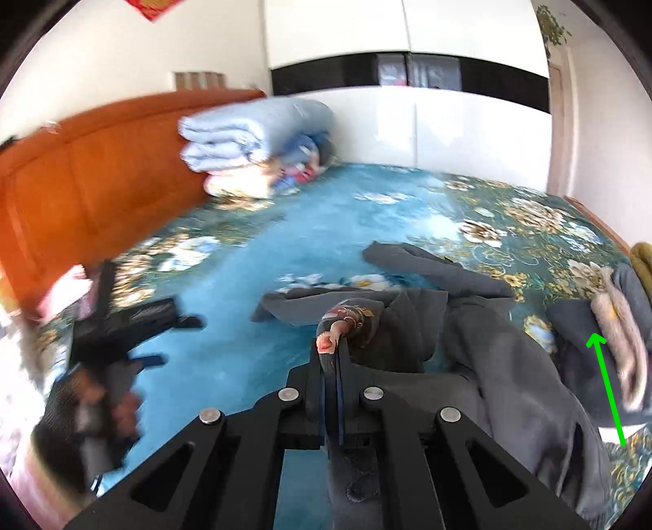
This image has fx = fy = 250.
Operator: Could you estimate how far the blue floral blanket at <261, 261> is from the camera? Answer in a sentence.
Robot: Looking through the camera, the blue floral blanket at <261, 261> is about 55.7 centimetres away.
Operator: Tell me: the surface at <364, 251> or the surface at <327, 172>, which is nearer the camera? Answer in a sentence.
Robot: Of the surface at <364, 251> and the surface at <327, 172>, the camera is closer to the surface at <364, 251>.
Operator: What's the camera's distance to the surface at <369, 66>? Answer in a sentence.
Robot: The distance between the camera and the surface at <369, 66> comes out to 117.9 centimetres.
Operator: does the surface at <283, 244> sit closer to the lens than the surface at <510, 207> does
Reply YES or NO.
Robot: YES.
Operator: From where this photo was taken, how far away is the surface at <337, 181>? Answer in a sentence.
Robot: Seen from the camera, the surface at <337, 181> lies at a depth of 109.3 centimetres.
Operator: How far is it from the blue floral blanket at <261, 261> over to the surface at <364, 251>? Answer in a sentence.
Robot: Going straight from the blue floral blanket at <261, 261> to the surface at <364, 251> covers 23.1 centimetres.
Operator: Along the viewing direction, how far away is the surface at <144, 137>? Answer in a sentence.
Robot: The picture puts the surface at <144, 137> at a depth of 67.0 centimetres.
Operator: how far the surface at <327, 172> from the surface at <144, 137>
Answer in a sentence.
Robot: Measured in 3D, the distance from the surface at <327, 172> to the surface at <144, 137> is 93.8 centimetres.
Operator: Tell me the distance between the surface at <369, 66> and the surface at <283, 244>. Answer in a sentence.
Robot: The real-world distance between the surface at <369, 66> and the surface at <283, 244> is approximately 147.6 centimetres.
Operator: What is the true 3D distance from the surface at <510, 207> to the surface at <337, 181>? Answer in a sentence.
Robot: In the real scene, the surface at <510, 207> and the surface at <337, 181> are separated by 76.5 centimetres, point to point.
